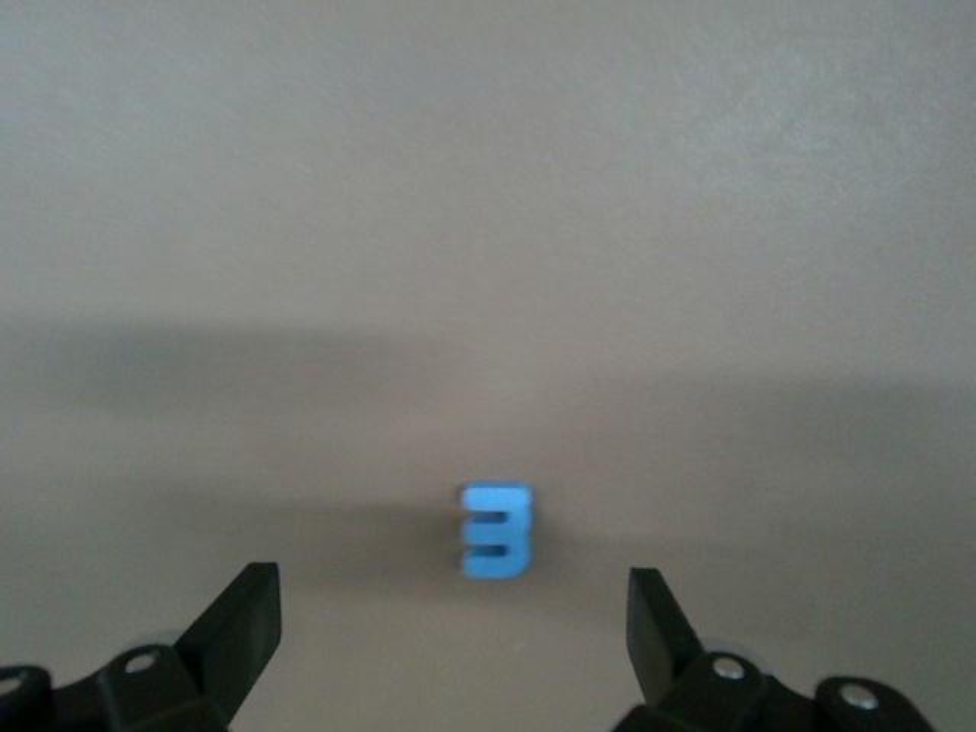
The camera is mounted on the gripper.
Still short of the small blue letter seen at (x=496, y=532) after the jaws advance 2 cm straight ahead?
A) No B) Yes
B)
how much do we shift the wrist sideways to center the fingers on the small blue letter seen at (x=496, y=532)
1.2 cm to the right
